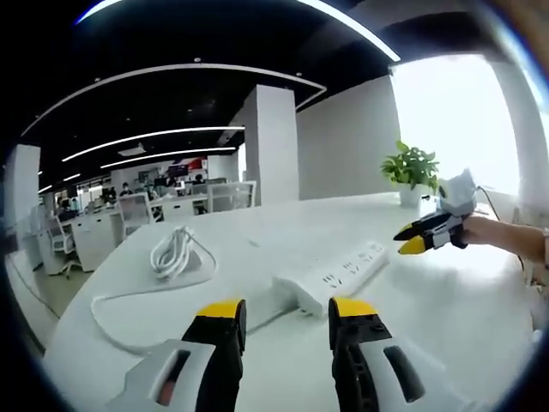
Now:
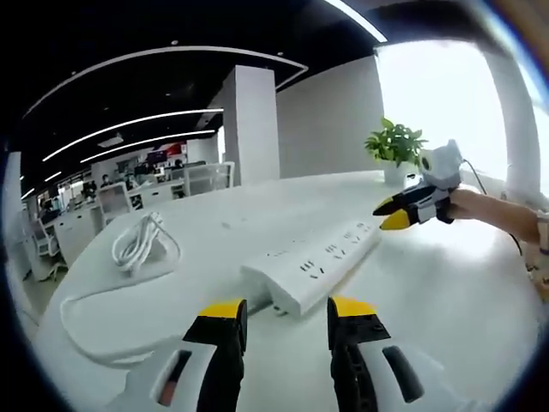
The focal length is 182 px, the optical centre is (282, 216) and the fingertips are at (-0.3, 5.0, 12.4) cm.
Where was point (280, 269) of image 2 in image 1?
[306, 279]
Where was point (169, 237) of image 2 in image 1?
[205, 250]
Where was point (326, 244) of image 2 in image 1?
[344, 261]
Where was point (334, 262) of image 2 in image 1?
[350, 275]
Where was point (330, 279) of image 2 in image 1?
[346, 289]
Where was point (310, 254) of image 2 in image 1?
[330, 269]
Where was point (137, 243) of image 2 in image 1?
[174, 253]
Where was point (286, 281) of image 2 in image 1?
[311, 288]
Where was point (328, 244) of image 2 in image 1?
[346, 261]
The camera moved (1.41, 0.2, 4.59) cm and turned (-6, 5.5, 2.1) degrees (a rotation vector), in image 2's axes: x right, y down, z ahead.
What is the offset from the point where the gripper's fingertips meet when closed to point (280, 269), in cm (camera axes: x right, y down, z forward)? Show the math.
In image 1: (306, 279)
Lens distortion: too large to triangulate
Depth by eye ≈ 16.6 cm
Right of the camera ≈ -0.2 cm
Down from the camera ≈ 5.0 cm
From the fingertips = (right, down, depth) - fingertips = (-0.2, 5.0, 16.6) - (-0.3, 5.0, 12.4) = (0.1, 0.0, 4.2) cm
Between the fingers? no
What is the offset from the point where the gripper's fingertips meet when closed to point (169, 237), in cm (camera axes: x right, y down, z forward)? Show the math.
In image 1: (205, 250)
Lens distortion: too large to triangulate
Depth by eye ≈ 25.7 cm
Right of the camera ≈ -18.6 cm
Down from the camera ≈ 3.5 cm
From the fingertips = (right, down, depth) - fingertips = (-18.6, 3.5, 25.7) - (-0.3, 5.0, 12.4) = (-18.3, -1.5, 13.3) cm
Between the fingers? no
